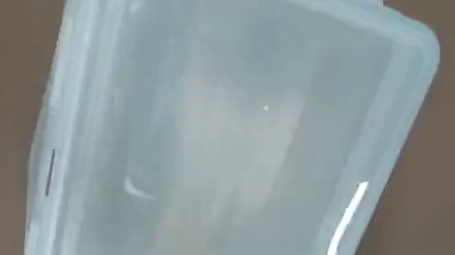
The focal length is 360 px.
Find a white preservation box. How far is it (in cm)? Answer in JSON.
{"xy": [234, 98], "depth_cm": 26.6}
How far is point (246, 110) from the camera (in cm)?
26.9
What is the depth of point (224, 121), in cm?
27.1
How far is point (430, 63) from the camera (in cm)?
27.6
